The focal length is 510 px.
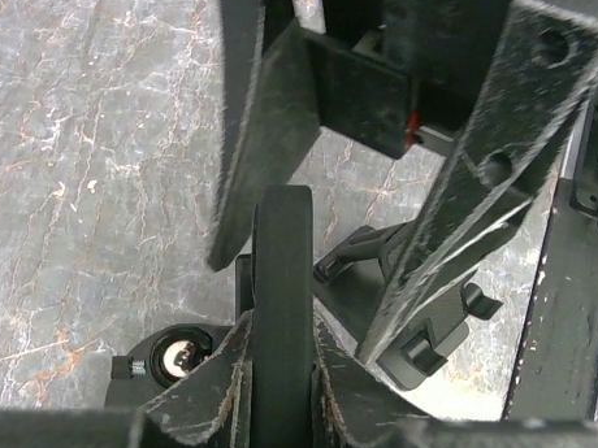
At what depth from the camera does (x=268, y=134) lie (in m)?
0.185

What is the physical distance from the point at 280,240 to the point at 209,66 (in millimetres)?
378

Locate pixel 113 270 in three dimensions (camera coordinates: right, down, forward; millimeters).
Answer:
(-136, 35, 370)

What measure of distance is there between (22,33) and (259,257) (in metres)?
0.445

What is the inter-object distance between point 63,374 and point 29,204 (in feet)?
0.439

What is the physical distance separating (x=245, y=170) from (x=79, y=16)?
37.0 cm

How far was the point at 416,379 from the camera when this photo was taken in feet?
1.153

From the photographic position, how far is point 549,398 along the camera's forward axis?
366 millimetres

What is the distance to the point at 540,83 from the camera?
0.118 m

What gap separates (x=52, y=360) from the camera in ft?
1.114

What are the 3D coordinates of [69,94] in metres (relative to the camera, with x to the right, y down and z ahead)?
(-0.191, -0.108, 0.426)

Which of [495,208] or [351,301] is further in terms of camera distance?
[351,301]

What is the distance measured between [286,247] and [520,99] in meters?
0.066

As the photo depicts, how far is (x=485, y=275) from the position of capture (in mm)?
402

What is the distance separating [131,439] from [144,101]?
0.429 metres

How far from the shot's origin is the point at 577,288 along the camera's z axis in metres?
0.404

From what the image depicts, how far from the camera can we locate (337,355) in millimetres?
105

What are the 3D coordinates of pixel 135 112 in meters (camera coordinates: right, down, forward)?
(-0.136, -0.092, 0.426)

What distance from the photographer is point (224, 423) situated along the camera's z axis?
0.071 m

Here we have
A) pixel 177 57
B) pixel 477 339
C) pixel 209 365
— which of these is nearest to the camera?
pixel 209 365

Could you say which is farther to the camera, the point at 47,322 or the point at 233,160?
the point at 47,322

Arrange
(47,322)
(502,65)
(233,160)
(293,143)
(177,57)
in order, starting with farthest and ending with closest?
(177,57), (47,322), (293,143), (233,160), (502,65)

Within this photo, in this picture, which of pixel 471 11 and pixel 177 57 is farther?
pixel 177 57
